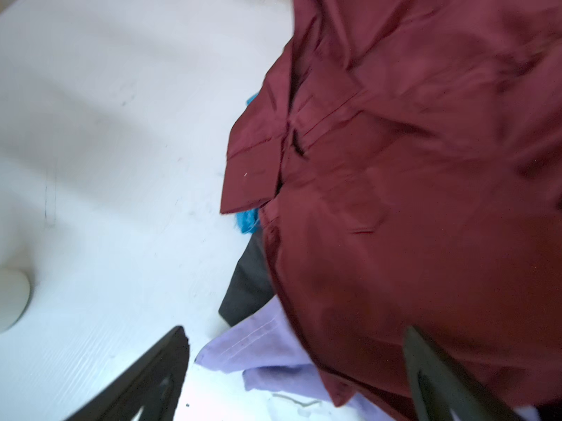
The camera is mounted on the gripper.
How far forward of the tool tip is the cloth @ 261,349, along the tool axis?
~0.050m
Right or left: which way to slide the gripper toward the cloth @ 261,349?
Left
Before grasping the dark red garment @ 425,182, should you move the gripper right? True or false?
True
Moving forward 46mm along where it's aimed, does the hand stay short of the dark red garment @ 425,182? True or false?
True
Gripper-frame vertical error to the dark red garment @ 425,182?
Up: 0.032m
